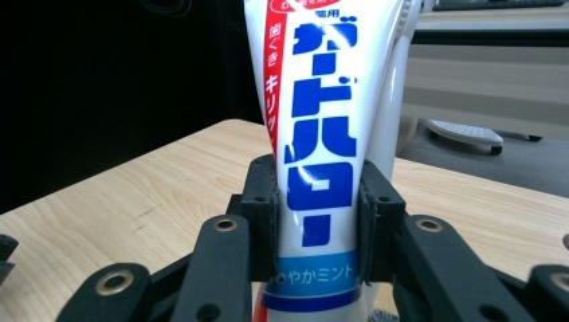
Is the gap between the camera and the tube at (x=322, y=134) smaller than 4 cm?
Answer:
Nope.
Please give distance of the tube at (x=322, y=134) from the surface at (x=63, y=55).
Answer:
~1.177 m.
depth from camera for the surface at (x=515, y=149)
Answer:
~1.620 m.
